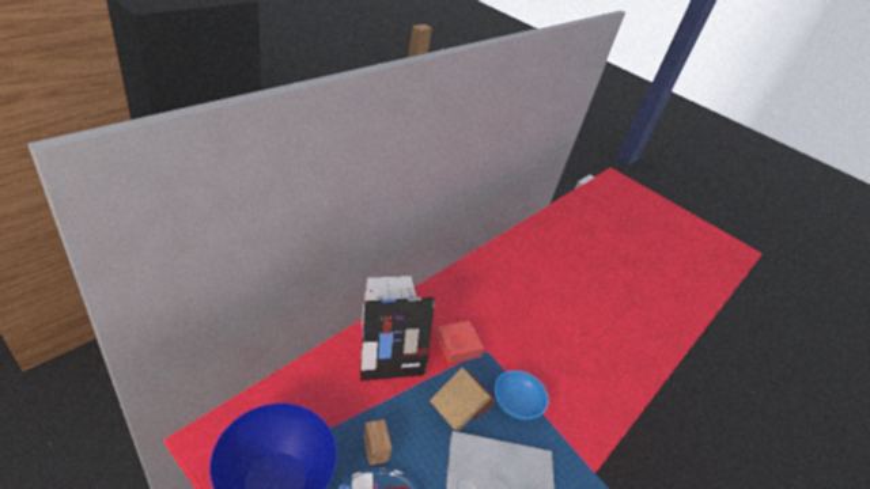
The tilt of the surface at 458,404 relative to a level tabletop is 36°.
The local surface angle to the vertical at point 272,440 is 40°.
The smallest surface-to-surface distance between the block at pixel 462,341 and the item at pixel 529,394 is 7.0 centimetres.
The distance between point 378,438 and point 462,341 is 30.5 centimetres.
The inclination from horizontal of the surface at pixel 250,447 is 51°.
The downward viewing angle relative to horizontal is 40°.
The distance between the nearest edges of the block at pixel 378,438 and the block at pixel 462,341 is 21.5 centimetres.
